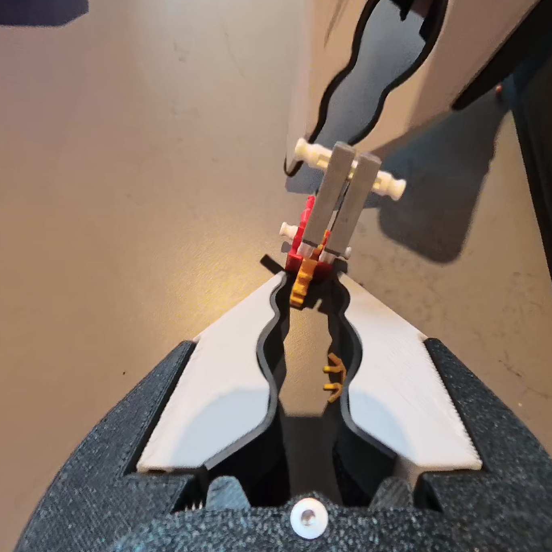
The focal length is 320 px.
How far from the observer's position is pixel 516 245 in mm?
166

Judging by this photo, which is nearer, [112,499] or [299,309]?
[112,499]

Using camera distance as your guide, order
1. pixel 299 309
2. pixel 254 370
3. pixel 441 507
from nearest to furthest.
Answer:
pixel 441 507
pixel 254 370
pixel 299 309

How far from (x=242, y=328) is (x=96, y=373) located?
81 millimetres

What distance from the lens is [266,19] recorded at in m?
0.203

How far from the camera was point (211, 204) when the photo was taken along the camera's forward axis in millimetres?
167

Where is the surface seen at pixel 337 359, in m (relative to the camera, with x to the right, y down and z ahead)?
(0.029, 0.039, 0.141)

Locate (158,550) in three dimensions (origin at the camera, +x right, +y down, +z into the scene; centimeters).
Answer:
(-1.7, 4.1, 4.6)

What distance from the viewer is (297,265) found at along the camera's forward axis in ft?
0.454

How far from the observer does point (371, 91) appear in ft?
0.629

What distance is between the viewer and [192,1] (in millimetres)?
204

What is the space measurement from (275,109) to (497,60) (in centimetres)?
10.6

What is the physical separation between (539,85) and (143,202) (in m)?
0.224

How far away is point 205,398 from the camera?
0.076 m

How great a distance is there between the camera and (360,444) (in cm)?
6.4

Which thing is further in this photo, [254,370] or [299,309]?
[299,309]

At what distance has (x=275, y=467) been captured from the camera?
0.131 metres

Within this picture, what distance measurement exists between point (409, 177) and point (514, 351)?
0.107 metres

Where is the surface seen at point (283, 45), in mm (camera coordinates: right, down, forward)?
(6, -127, 198)

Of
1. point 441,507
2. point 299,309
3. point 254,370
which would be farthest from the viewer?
point 299,309

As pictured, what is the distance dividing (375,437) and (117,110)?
19.0cm

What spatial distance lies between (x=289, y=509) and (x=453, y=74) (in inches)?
5.66
